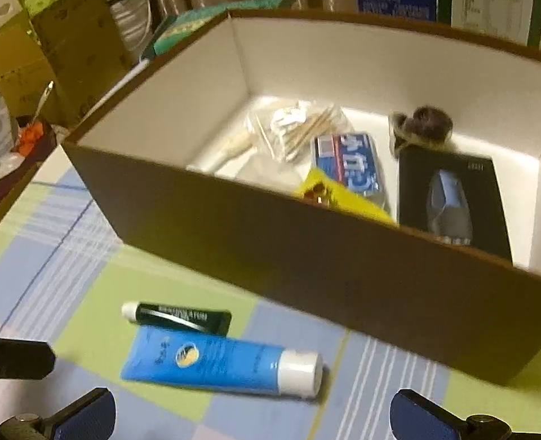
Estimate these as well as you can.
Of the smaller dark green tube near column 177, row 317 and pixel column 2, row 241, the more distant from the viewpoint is pixel column 2, row 241.
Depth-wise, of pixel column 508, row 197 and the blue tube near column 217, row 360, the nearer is the blue tube near column 217, row 360.
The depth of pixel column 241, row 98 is 46 cm.
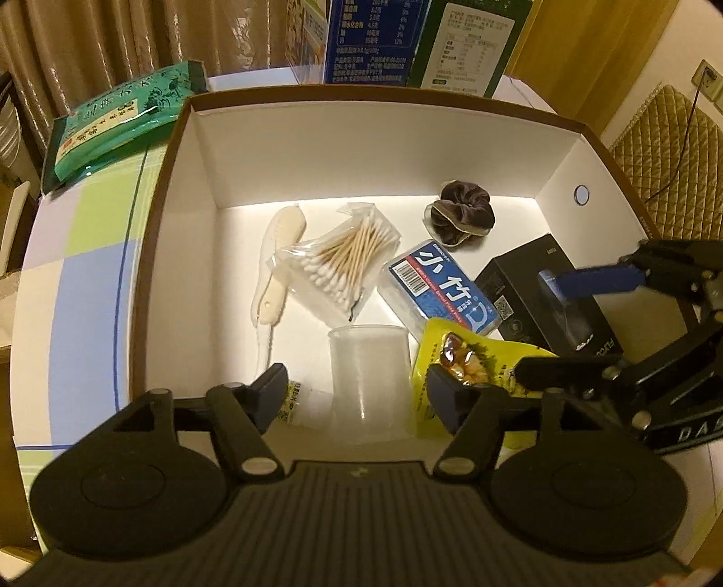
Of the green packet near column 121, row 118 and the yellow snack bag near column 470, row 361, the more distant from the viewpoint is the green packet.
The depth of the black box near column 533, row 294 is 22 cm.
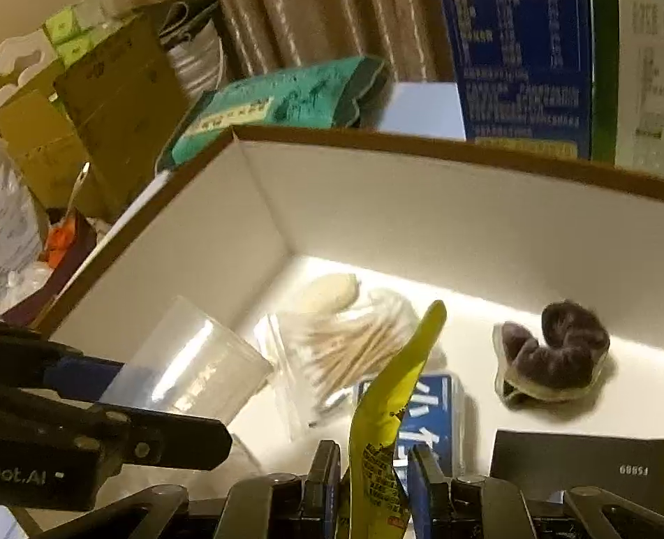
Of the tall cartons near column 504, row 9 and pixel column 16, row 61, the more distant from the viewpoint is pixel column 16, row 61.
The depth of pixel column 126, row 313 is 29 cm.
